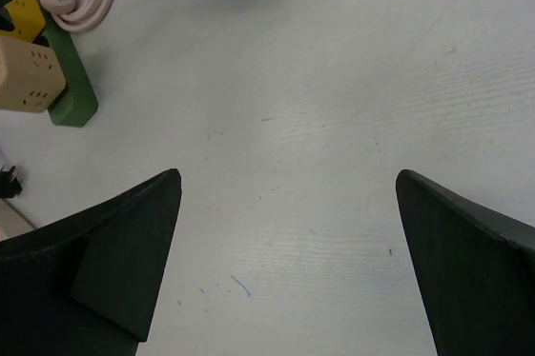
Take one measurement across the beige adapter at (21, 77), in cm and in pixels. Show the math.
Physical size ~ 7.0 cm
Endpoints: (18, 111), (25, 42)
Size in pixels = sqrt((25 - 18)**2 + (111 - 42)**2) = 69 px
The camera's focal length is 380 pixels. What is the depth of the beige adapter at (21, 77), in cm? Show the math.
Depth = focal length * physical size / size in pixels = 380 * 7.0 / 69 = 38.6 cm
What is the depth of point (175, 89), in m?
0.366
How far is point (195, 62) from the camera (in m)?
0.356
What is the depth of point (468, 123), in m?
0.246
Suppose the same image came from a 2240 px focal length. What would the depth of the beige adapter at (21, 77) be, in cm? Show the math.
Depth = focal length * physical size / size in pixels = 2240 * 7.0 / 69 = 227.2 cm
